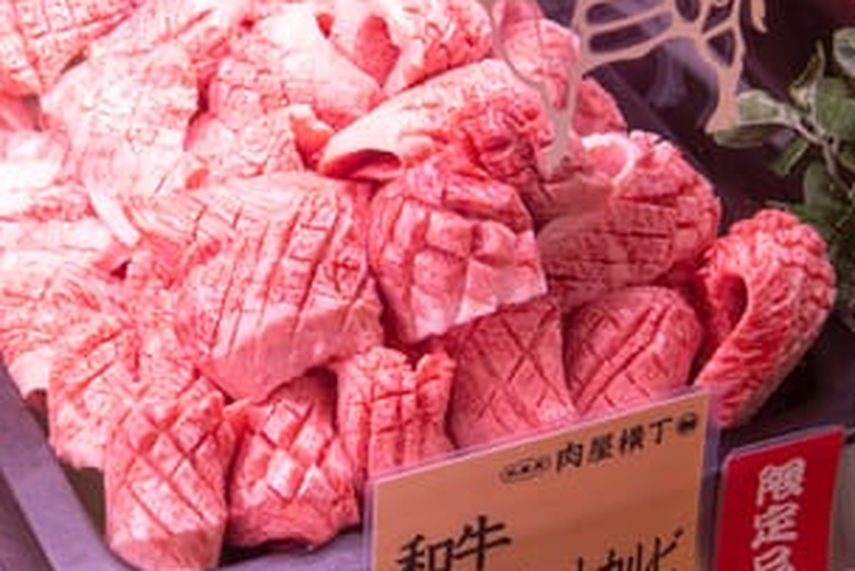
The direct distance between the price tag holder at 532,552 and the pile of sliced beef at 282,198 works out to 128 mm.
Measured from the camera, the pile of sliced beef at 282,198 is 878 mm away.
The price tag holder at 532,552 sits 849 mm from the camera.
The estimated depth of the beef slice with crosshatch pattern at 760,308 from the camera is 892 mm.
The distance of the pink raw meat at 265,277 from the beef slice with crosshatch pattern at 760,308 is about 153 mm.
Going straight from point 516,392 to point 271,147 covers 114 mm.
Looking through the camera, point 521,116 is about 881 mm away.
